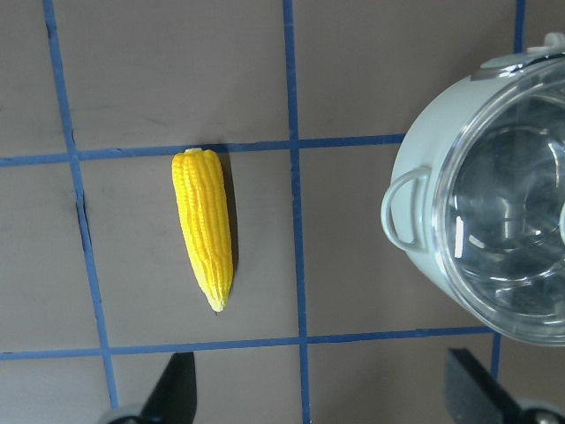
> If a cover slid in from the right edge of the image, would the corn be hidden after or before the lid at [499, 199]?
After.
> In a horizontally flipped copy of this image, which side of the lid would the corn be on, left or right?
Right.
